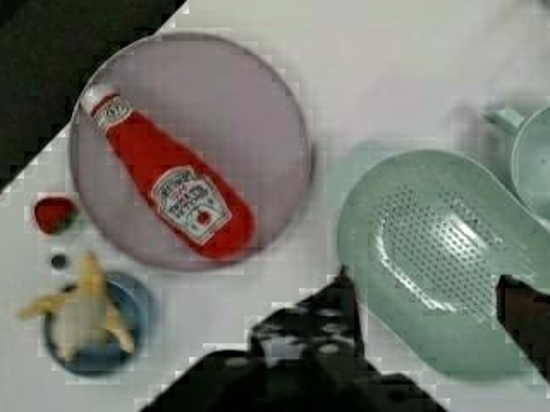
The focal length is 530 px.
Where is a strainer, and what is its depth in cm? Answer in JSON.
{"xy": [454, 258], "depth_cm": 56.7}
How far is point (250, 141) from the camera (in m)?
0.58
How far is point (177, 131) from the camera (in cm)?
57.6
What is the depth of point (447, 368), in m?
0.54
